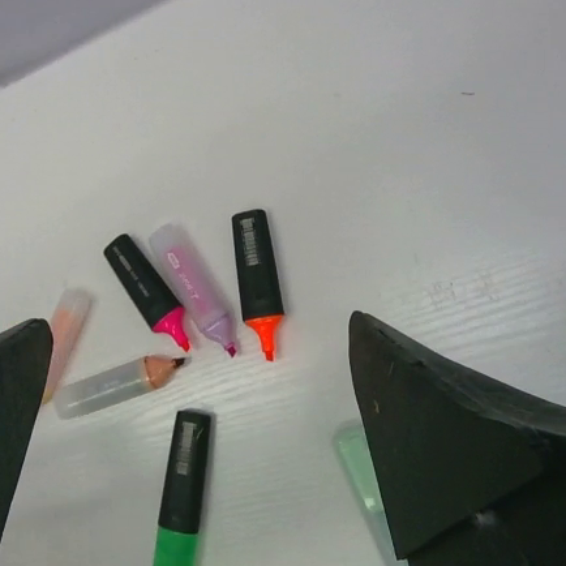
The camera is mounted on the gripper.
The physical width of the lilac pen at pixel (178, 257) comes out to 2 centimeters.
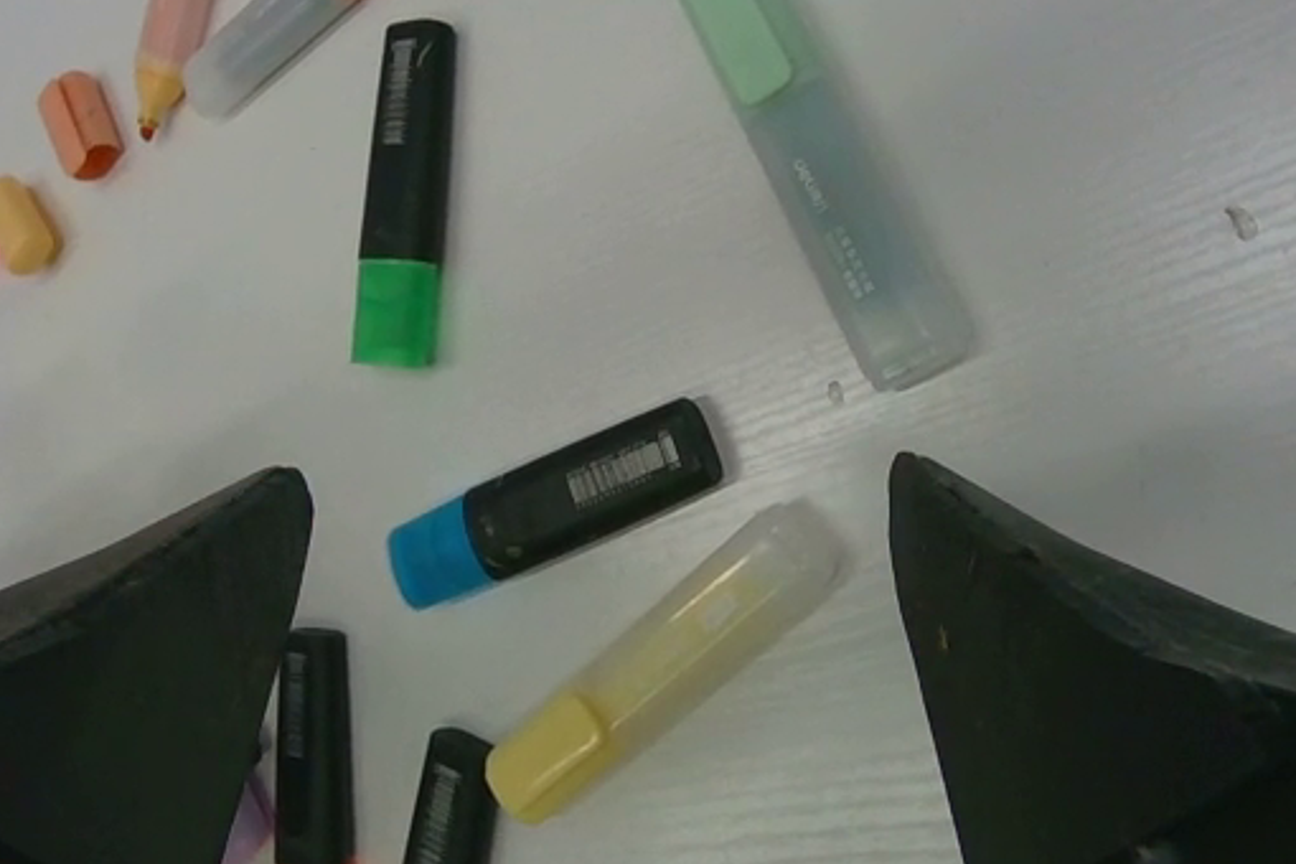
The physical width of the yellow cap at pixel (560, 750) comes out to 2 centimeters.
